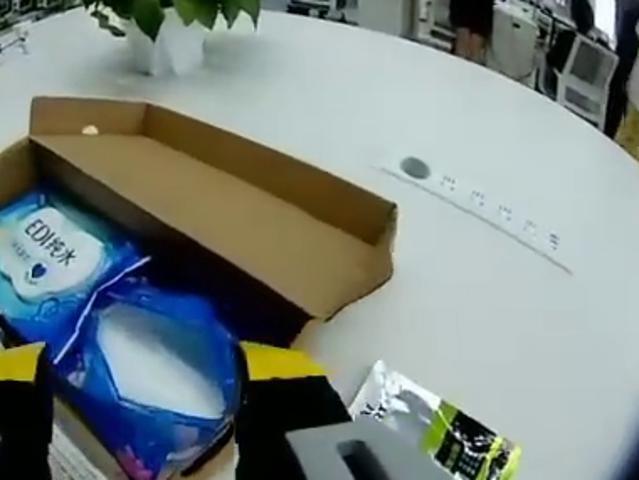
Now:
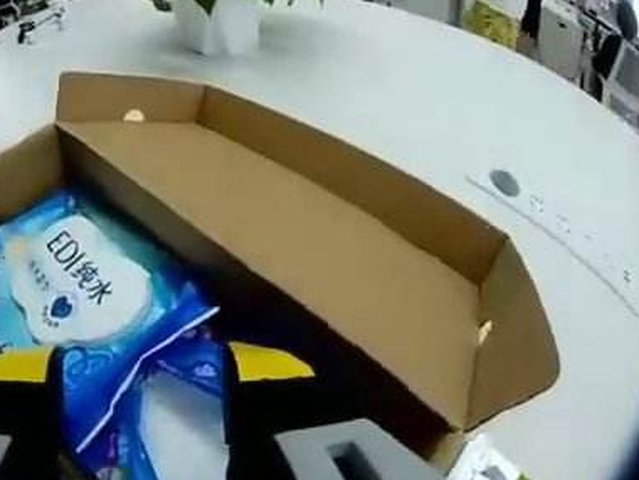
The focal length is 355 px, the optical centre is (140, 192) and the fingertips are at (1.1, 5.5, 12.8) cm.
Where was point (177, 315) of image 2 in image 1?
[120, 264]
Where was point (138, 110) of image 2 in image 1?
[93, 125]
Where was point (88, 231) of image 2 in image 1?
[56, 218]
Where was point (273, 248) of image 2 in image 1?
[203, 223]
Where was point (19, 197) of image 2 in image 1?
[0, 197]
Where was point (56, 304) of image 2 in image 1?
[34, 269]
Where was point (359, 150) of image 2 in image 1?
[273, 150]
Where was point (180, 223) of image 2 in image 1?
[129, 206]
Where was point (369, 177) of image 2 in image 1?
[281, 171]
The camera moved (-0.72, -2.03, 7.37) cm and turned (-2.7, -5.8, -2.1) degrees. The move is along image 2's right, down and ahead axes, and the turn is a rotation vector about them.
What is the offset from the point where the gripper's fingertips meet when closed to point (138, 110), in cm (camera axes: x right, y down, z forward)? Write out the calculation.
Same point in image 1: (93, 125)
Lens distortion: small
Without the rotation = (93, 125) rotated by (2.7, 5.8, 2.1) degrees = (132, 107)
Parallax in x = 132 - 138 = -6 px, too small to triangulate
Depth by eye ≈ 30.0 cm
Right of the camera ≈ -0.2 cm
Down from the camera ≈ -7.1 cm
From the fingertips = (right, down, depth) - fingertips = (-0.2, -7.1, 30.0) - (1.1, 5.5, 12.8) = (-1.3, -12.6, 17.2) cm
Would closing now pinch that exact spot? no
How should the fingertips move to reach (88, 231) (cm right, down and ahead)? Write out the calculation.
Same point in image 1: (56, 218)
Lens distortion: small
Without the rotation = (56, 218) rotated by (2.7, 5.8, 2.1) degrees = (93, 199)
Parallax in y = 199 - 231 = -32 px
Pixels from centre = 199 - 192 = 7 px
Depth = (focal length * move down - pixels from centre * move ahead) / parallax = (355 * (-2.03) - 7 * 7.37) / (-32) = (-720.65 - 51.59) / (-32) = -772.24 / (-32) = 24.1 cm
Right of the camera = (x - centre x) * depth / focal length = (88 - 140) * 24.1 / 355 = -3.5 cm
Down from the camera = (y - centre y) * depth / focal length = (231 - 192) * 24.1 / 355 = 2.6 cm
From the fingertips = (right, down, depth) - fingertips = (-3.5, 2.6, 24.1) - (1.1, 5.5, 12.8) = (-4.6, -2.9, 11.3) cm
Would closing now pinch that exact spot? no
